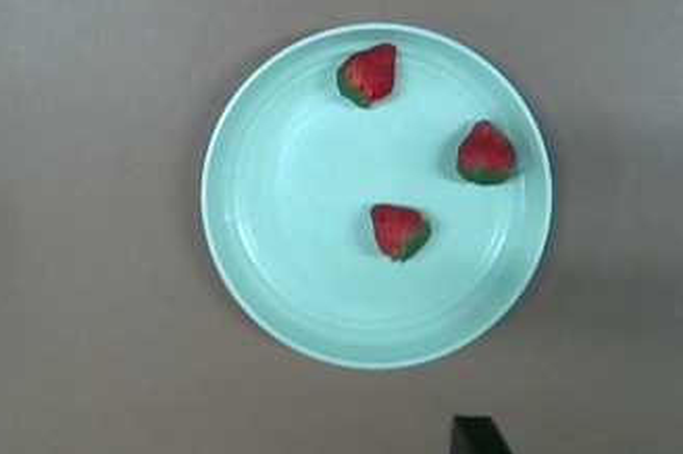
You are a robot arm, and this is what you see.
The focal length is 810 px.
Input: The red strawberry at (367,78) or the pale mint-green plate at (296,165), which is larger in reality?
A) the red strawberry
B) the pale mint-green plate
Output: B
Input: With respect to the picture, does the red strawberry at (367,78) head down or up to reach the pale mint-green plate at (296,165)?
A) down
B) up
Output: A
